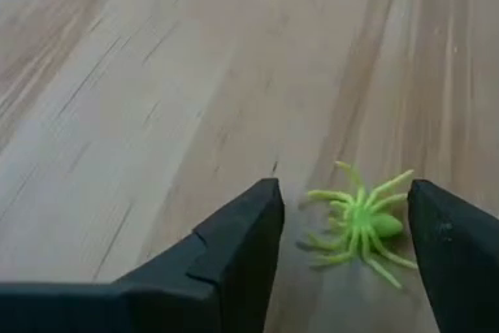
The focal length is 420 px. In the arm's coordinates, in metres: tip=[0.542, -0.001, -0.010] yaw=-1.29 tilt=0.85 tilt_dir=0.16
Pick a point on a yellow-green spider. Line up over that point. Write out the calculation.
Yellow-green spider: pixel (358, 229)
Going straight down, the gripper lands at: (345, 207)
Offset right in the picture ≈ 0.002 m
Offset up in the picture ≈ -0.006 m
Picture right, in the arm's axes = (cos(yaw), sin(yaw)) = (cos(-1.29), sin(-1.29)) = (0.277, -0.961)
Picture up, in the arm's axes = (-sin(yaw), cos(yaw)) = (0.961, 0.277)
Move = offset right × picture right + offset up × picture up = 0.002 × (0.277, -0.961) + (-0.006) × (0.961, 0.277) = (-0.005, -0.004) m
Target = tip + move = (0.542, -0.001) + (-0.005, -0.004) = (0.537, -0.005) m
Length of the move = √((-0.005)² + (-0.004)²) = 0.006 m
Lined up before the move (within 0.02 m)? 0.006 < 0.02, so yes
